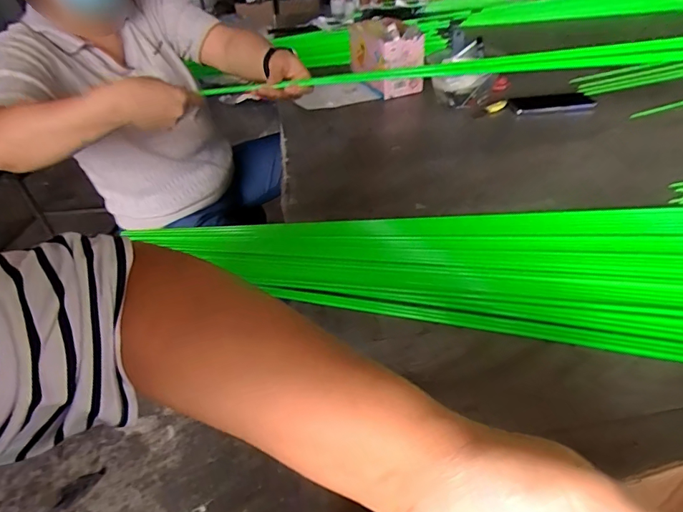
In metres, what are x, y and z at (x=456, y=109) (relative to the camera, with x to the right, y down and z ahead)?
(0.247, -0.315, 0.907)

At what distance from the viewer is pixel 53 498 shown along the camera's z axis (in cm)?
109.2

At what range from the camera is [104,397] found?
0.239 metres

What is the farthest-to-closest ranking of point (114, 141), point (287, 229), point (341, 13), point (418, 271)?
point (341, 13), point (114, 141), point (287, 229), point (418, 271)

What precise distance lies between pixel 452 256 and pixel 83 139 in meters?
0.537

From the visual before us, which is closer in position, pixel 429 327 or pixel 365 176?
pixel 429 327

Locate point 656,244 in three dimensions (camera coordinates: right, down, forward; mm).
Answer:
(392, -15, 525)

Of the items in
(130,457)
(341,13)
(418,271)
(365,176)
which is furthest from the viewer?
(341,13)

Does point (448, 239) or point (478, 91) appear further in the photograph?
point (478, 91)

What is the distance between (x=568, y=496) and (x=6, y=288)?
10.25 inches

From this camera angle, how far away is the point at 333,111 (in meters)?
0.997

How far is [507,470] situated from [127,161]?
0.939 metres

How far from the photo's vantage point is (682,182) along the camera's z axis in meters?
0.627

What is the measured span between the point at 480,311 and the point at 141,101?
0.508 m

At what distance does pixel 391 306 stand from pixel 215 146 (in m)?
0.709

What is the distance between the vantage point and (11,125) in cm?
55.0

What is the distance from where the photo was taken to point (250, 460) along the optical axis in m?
1.153

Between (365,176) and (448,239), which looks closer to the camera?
(448,239)

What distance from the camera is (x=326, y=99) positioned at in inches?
40.21

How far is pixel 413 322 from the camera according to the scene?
0.465 m

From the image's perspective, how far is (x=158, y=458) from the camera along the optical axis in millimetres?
1175

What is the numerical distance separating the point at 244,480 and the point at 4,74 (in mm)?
1022

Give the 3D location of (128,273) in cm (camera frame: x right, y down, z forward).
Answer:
(-12.4, 1.0, 24.5)
